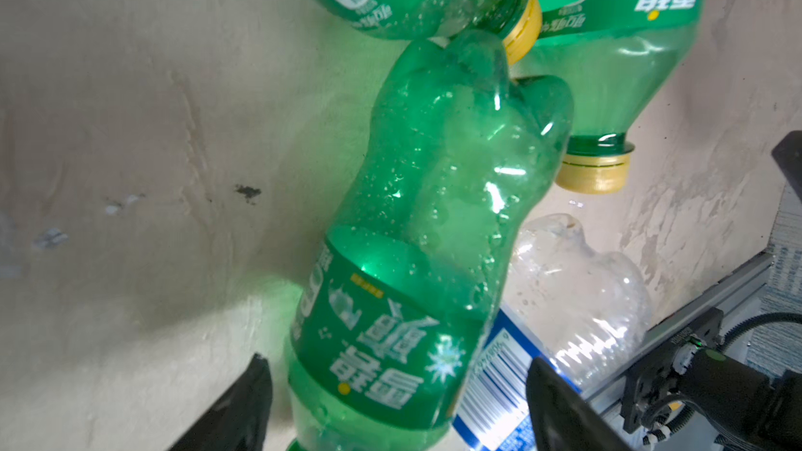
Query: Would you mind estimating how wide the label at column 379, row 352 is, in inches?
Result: 1.2
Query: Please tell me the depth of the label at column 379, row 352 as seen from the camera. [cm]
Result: 8.3
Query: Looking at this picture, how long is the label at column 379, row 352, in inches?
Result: 2.0
